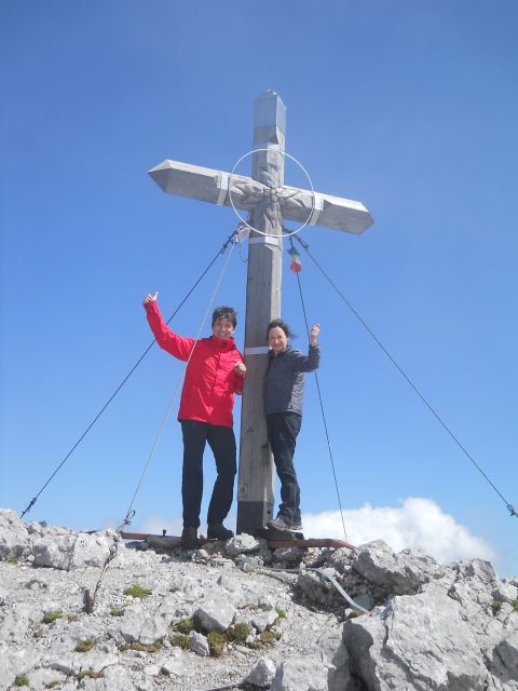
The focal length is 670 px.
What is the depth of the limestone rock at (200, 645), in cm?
468.8
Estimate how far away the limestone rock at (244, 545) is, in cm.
710.9
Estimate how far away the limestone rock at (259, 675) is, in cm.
423.8
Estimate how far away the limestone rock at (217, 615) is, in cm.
492.6
